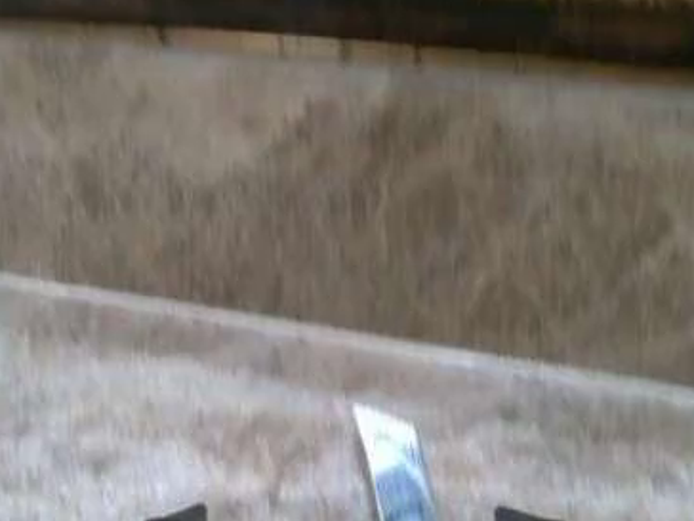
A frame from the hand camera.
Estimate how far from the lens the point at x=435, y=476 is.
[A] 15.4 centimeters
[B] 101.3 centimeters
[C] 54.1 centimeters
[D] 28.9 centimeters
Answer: [D]
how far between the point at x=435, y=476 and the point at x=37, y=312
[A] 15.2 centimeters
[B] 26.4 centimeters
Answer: [B]
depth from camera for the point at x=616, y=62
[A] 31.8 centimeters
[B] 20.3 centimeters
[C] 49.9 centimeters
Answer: [A]
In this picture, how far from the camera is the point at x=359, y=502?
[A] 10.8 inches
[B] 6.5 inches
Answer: [A]
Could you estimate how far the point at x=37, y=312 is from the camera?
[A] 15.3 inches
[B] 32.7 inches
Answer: [A]
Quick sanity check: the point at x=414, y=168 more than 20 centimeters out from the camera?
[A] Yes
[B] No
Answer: [A]
